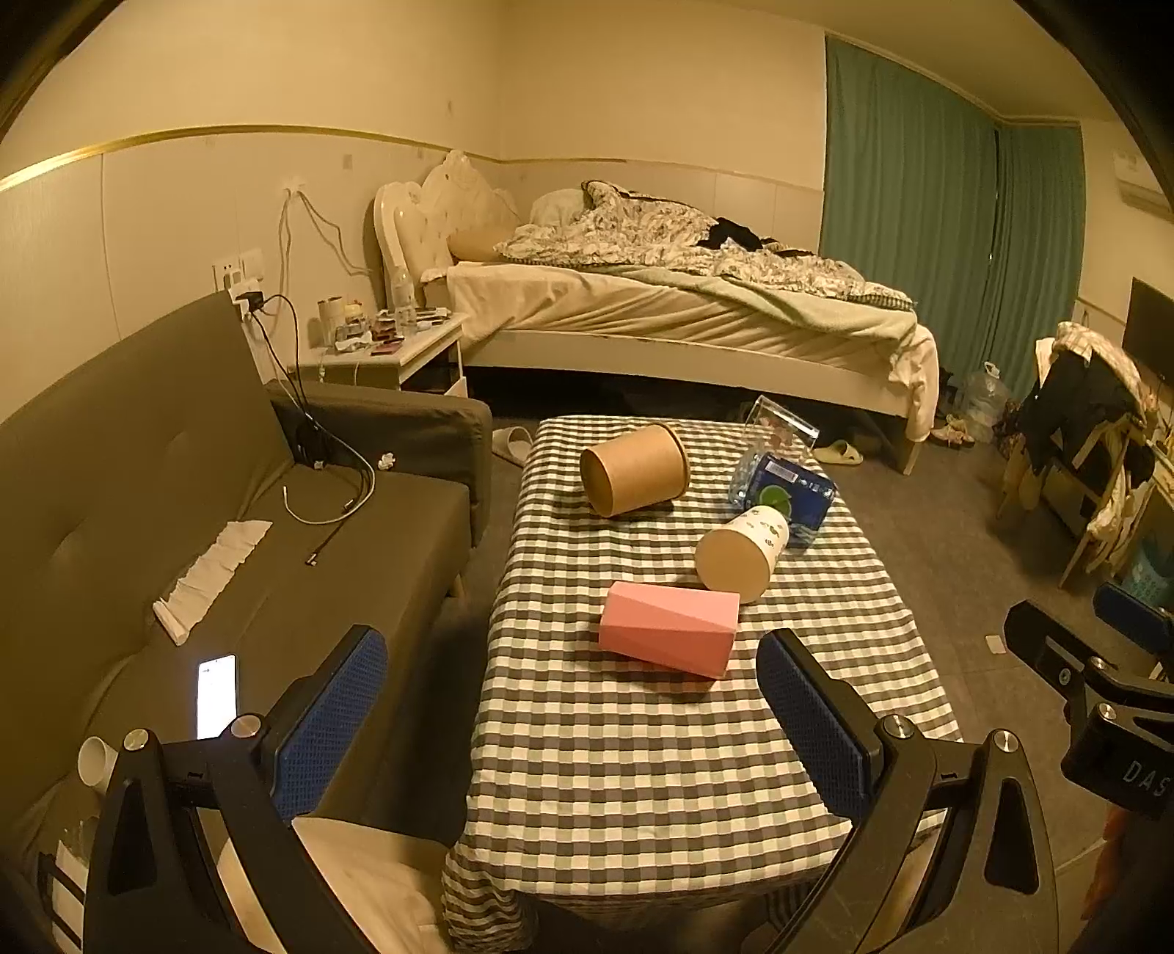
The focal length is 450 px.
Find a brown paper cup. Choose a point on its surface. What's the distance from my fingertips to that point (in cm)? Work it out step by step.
Where the fingertips would meet: pixel (569, 620), depth ~ 13.1 cm
Brown paper cup: pixel (635, 470), depth ~ 43.2 cm
Forward = object depth - fingertip depth = 43.2 - 13.1 = 30.1 cm
Right of the fingertips ~ 6.3 cm
Down from the fingertips ~ -6.5 cm
Straight-line distance = sqrt(forward**2 + right**2 + down**2) = sqrt(30.1**2 + 6.3**2 + (-6.5)**2) = 31.4 cm
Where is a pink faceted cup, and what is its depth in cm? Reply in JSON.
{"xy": [668, 628], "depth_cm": 29.6}
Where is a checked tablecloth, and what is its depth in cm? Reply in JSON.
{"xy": [632, 764], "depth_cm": 26.2}
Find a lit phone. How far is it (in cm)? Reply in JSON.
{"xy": [217, 694], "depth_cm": 44.2}
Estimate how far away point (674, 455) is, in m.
0.44
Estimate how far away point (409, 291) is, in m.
1.39
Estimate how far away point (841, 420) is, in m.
1.70
